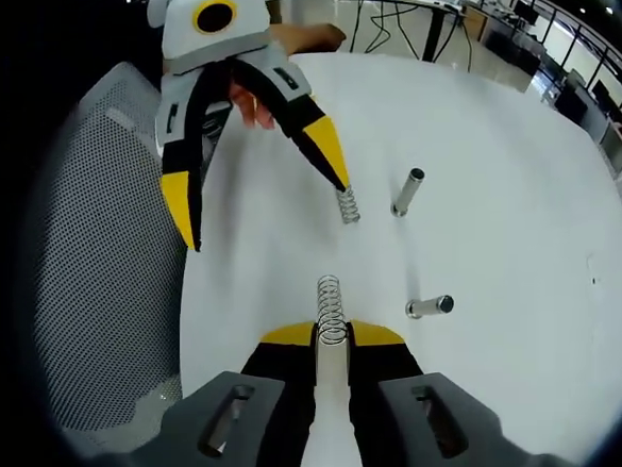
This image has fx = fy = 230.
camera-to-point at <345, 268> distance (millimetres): 188
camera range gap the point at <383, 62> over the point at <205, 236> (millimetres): 114
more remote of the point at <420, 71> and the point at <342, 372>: point at <420, 71>
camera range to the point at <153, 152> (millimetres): 191
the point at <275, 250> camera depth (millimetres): 200
